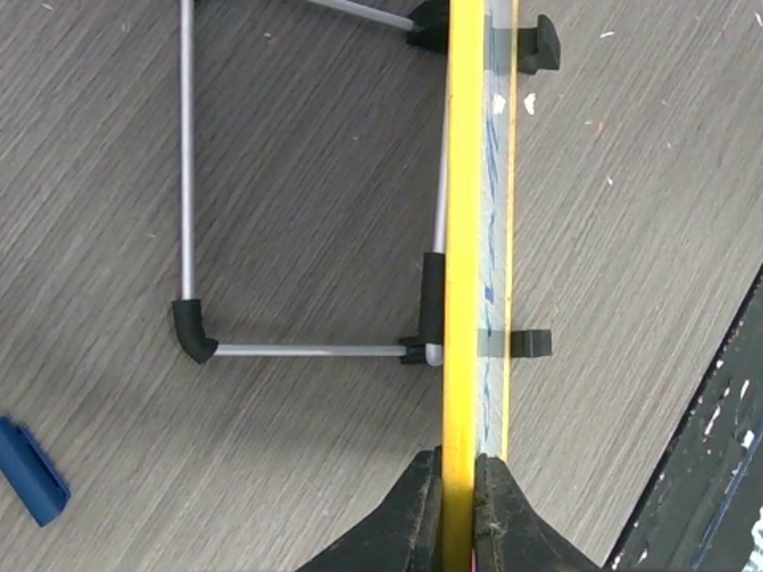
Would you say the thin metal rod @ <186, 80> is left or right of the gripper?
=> left
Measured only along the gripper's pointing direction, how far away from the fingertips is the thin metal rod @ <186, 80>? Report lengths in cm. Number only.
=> 18.0
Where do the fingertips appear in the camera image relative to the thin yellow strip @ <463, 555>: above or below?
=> above
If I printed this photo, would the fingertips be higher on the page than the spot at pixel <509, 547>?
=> yes
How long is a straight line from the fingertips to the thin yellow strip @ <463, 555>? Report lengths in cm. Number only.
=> 6.1
